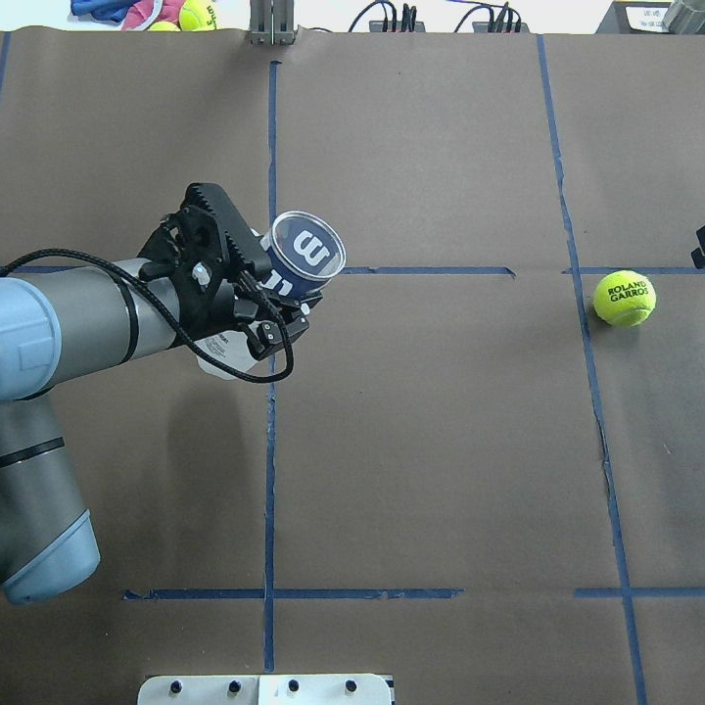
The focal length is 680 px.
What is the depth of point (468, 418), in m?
0.83
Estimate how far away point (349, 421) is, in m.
0.83
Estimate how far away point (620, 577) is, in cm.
76.4
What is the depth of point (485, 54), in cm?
102.6
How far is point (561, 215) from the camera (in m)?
0.93
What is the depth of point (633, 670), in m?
0.73
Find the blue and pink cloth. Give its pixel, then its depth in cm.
(133, 13), 116.8 cm
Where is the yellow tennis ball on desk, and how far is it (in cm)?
(193, 15), 111.6 cm
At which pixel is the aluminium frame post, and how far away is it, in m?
(272, 22), 0.992 m
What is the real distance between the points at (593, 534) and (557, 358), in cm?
21.3
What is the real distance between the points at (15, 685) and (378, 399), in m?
0.51
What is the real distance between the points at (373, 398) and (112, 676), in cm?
42.4
